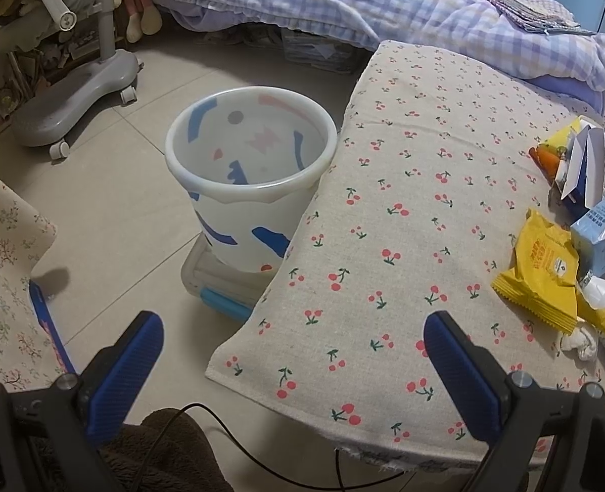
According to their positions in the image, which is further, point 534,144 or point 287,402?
point 534,144

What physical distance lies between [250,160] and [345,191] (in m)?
0.24

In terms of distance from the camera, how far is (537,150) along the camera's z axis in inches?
11.16

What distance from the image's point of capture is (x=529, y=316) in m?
0.18

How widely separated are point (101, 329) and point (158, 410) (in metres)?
0.20

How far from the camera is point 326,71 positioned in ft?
3.25

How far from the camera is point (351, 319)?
19.3 cm

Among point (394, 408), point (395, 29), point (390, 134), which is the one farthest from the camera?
point (395, 29)

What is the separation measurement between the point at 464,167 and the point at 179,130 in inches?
12.17

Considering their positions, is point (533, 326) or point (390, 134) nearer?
point (533, 326)

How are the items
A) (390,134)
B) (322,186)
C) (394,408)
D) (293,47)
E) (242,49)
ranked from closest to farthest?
1. (394,408)
2. (322,186)
3. (390,134)
4. (293,47)
5. (242,49)

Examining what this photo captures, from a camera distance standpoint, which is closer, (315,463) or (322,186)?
(322,186)

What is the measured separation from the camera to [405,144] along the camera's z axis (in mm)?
292

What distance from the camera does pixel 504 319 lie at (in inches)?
7.27

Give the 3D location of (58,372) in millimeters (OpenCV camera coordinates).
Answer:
(-396, 216, 363)

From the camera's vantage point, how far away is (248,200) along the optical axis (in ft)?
0.90

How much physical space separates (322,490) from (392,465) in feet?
1.06

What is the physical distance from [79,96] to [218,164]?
2.640 ft

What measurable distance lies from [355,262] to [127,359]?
0.555ft

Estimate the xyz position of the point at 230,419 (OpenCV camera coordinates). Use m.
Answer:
(-0.110, 0.276, 0.428)

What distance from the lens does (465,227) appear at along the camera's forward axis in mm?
232

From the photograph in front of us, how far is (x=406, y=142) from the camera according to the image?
29.4 cm

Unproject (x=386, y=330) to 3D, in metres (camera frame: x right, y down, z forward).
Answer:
(0.053, 0.053, 0.187)
